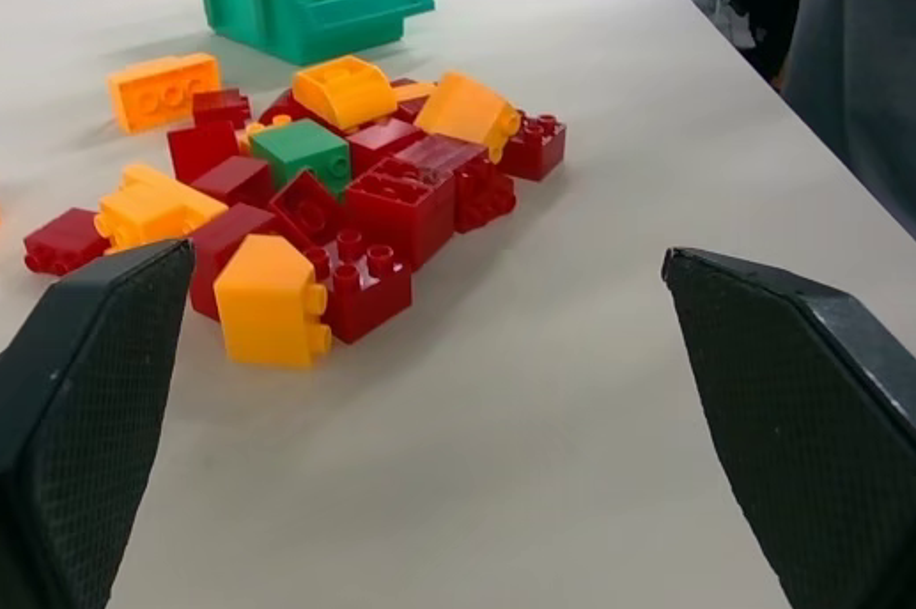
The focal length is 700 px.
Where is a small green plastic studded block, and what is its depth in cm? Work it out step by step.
Pixel: (300, 146)
Edges: (252, 148), (350, 162)
Apparent size = √((350 − 252)² + (162 − 148)²) = 99 px
True size ≈ 4.2 cm
Depth = focal length × true size / apparent size = 700 × 4.2 / 99 = 29.7 cm
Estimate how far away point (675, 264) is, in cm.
10.2
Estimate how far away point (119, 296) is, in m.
0.075
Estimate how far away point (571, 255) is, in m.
0.268
